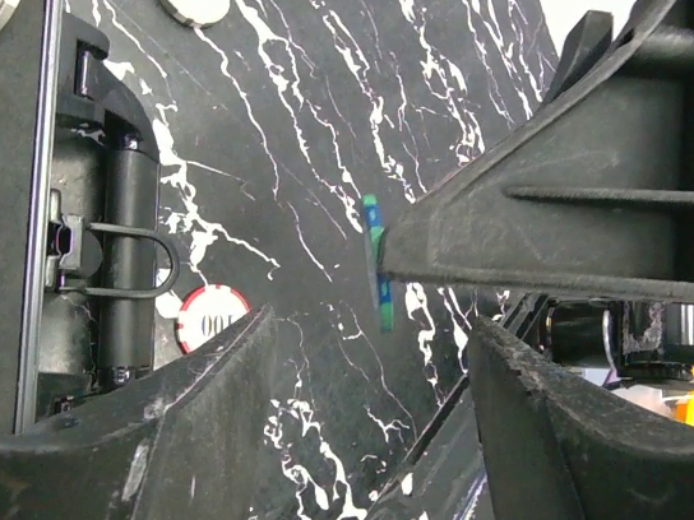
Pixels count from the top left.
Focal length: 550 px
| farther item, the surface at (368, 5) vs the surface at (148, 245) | the surface at (368, 5) |
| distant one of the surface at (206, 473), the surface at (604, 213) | the surface at (604, 213) |
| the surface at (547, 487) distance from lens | 0.078 m |
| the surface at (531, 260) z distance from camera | 0.136 m |
